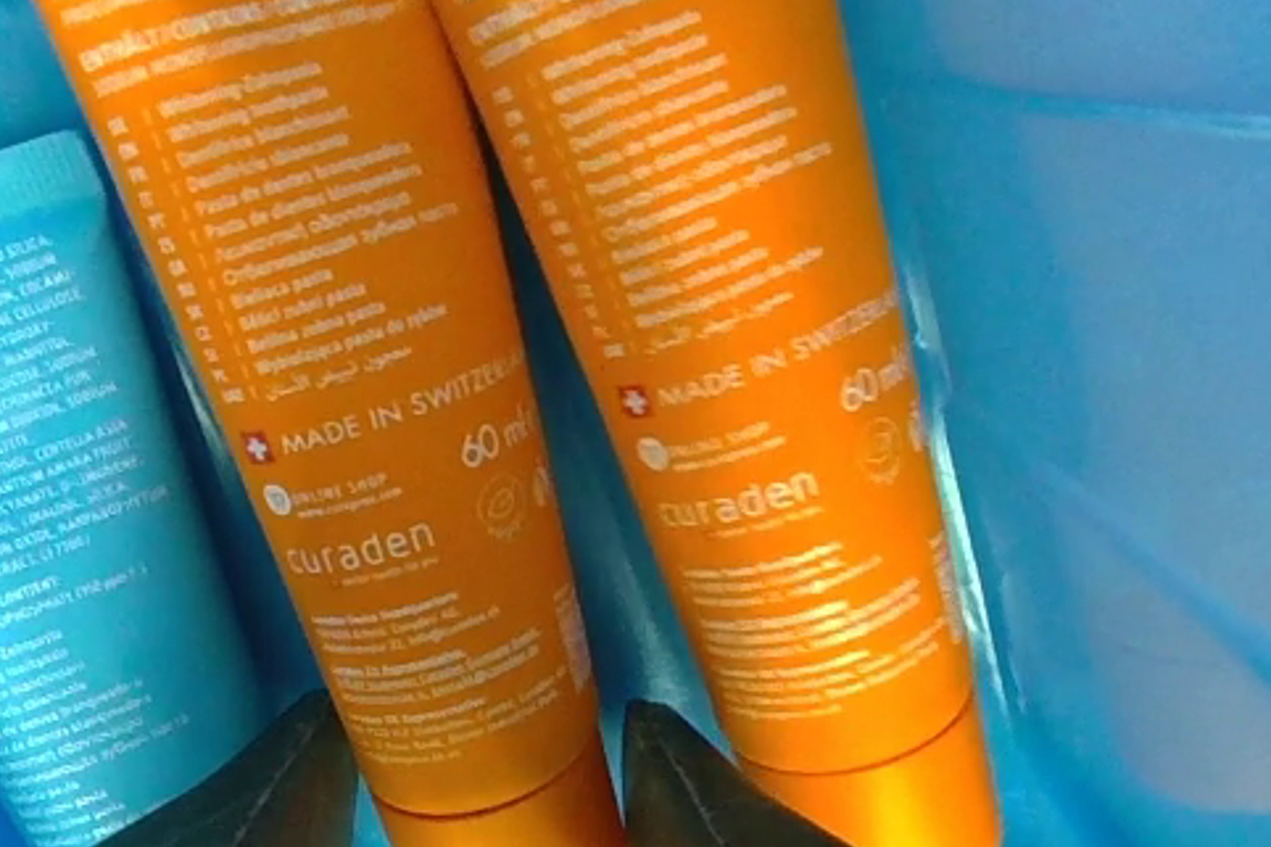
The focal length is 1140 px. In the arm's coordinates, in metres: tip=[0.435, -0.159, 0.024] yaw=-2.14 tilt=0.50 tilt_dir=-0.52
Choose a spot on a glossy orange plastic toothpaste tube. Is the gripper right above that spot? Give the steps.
Glossy orange plastic toothpaste tube: pixel (262, 62)
Where the gripper would land: (481, 715)
Offset right in the picture ≈ -0.017 m
Offset up in the picture ≈ 0.076 m
Picture right, in the arm's axes = (cos(yaw), sin(yaw)) = (cos(-2.14), sin(-2.14)) = (-0.539, -0.842)
Picture up, in the arm's axes = (-sin(yaw), cos(yaw)) = (0.842, -0.539)
Move = offset right × picture right + offset up × picture up = -0.017 × (-0.539, -0.842) + 0.076 × (0.842, -0.539) = (0.073, -0.027) m
New position = tip + move = (0.435, -0.159) + (0.073, -0.027) = (0.508, -0.186) m
Distance to move = √(0.073² + (-0.027)²) = 0.078 m
Lined up (within 0.02 m)? 0.078 ≥ 0.02, so no
